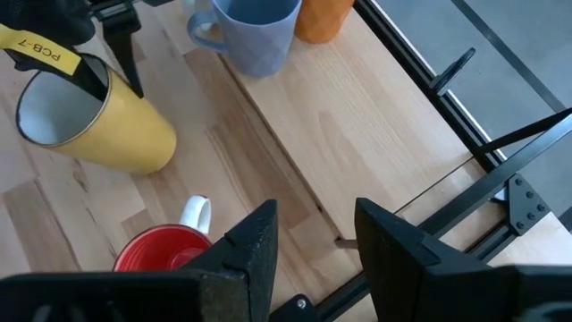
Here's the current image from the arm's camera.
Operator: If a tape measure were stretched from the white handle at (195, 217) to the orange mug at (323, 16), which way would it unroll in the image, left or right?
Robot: right
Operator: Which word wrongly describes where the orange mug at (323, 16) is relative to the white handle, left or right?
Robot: left
